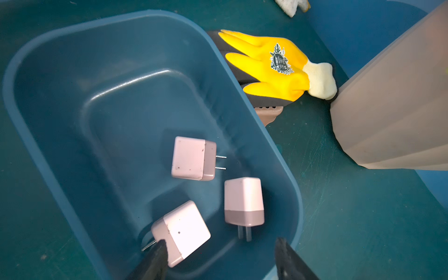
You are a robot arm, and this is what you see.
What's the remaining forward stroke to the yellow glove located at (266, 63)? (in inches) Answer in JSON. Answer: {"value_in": 6.5}
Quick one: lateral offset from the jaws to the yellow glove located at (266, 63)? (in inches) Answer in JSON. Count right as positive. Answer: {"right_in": 2.3}
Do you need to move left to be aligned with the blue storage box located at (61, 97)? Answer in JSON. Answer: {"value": true}
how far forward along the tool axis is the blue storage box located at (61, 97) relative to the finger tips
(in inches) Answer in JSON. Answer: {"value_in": 3.2}
